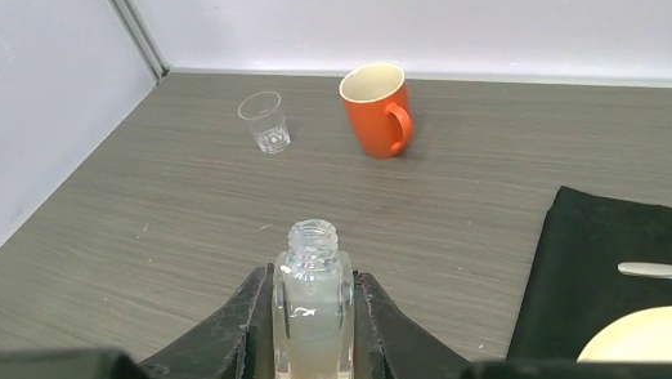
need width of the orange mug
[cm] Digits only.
7.4
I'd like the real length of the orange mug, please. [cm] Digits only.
11.9
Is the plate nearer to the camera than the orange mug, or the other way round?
plate
